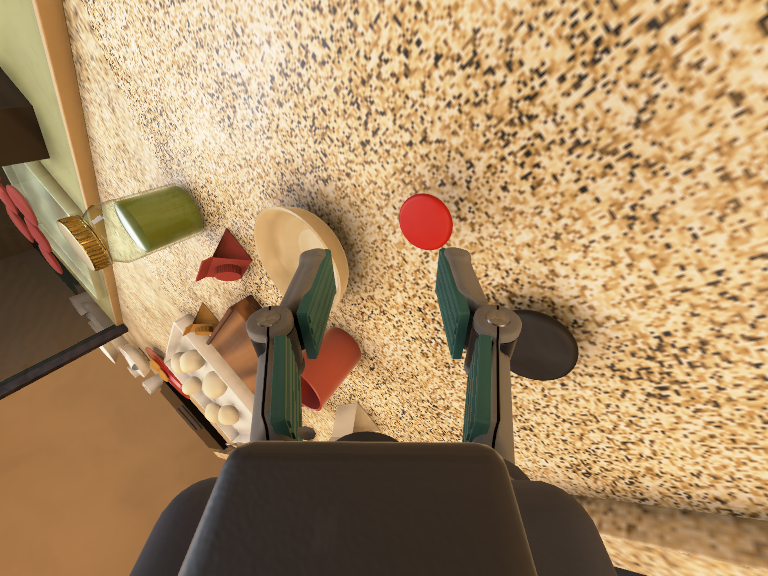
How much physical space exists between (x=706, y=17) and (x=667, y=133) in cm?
3.9

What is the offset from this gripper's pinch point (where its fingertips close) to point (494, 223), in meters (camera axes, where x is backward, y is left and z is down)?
(-0.062, -0.070, -0.041)

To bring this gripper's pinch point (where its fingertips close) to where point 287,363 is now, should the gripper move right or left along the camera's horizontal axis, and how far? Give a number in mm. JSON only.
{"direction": "left", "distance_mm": 28}

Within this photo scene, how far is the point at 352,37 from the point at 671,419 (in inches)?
12.23

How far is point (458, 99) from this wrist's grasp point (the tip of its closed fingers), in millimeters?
119

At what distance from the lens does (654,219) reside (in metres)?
0.15

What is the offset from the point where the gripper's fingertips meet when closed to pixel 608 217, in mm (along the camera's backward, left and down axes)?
(-26, -117, -36)

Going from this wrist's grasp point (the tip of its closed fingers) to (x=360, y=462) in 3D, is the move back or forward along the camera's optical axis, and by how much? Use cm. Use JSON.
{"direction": "back", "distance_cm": 10.3}

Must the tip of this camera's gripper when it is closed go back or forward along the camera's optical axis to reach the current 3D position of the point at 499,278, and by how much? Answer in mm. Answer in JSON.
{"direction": "forward", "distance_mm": 80}

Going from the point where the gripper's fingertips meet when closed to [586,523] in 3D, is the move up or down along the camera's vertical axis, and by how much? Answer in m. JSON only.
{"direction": "down", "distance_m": 0.036}

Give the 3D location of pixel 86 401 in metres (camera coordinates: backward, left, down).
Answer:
(-2.074, 1.980, 0.755)

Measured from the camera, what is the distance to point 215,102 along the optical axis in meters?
0.29

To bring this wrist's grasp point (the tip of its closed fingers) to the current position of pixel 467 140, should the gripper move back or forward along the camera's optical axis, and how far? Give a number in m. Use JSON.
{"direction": "forward", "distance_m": 0.046}

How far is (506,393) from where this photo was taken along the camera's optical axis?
0.286 ft

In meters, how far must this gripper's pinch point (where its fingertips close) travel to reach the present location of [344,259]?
0.14

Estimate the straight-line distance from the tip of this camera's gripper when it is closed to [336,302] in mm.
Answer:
150

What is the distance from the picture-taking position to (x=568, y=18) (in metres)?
0.14

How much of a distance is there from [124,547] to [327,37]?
2948 mm

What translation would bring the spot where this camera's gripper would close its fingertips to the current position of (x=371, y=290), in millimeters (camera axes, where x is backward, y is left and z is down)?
(-164, 12, 3)

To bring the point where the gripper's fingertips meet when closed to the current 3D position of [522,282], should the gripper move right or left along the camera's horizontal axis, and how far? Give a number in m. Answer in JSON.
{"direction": "right", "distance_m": 0.092}
